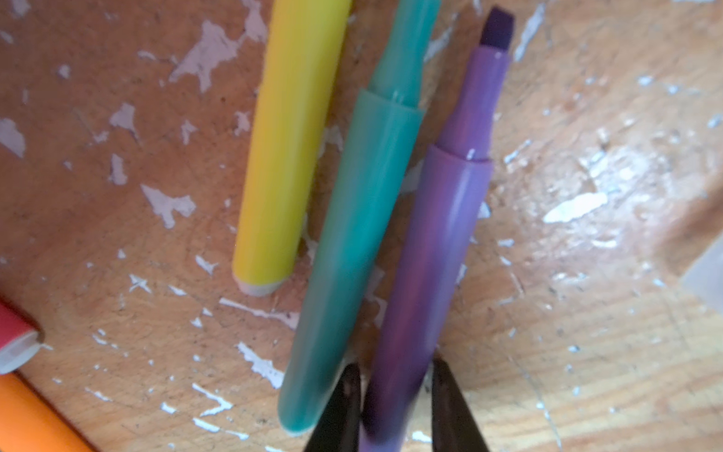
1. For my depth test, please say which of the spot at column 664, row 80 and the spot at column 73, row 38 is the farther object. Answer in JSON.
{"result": "spot at column 73, row 38"}
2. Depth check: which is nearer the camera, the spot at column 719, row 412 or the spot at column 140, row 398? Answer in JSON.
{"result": "spot at column 719, row 412"}
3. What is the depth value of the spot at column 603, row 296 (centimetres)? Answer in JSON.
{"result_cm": 7.7}
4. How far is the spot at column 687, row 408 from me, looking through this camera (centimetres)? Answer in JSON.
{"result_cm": 8.3}
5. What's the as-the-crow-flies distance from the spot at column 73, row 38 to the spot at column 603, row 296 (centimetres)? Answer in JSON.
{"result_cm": 15.2}
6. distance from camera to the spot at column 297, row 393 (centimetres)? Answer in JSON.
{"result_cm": 9.2}
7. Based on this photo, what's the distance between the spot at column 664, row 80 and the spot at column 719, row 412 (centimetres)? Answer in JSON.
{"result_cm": 8.8}
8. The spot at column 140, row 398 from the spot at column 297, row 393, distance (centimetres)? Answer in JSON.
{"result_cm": 8.5}
